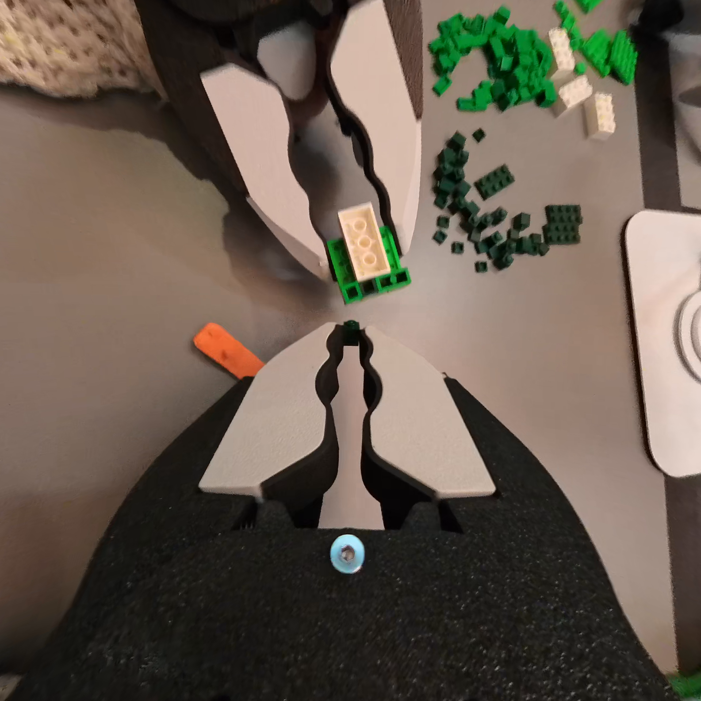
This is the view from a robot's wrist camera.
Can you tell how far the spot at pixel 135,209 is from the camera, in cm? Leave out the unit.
16.6
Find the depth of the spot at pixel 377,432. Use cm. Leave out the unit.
7.6
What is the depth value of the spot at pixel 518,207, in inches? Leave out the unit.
9.0
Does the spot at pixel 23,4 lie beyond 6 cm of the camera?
Yes.
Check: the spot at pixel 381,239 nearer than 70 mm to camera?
No.
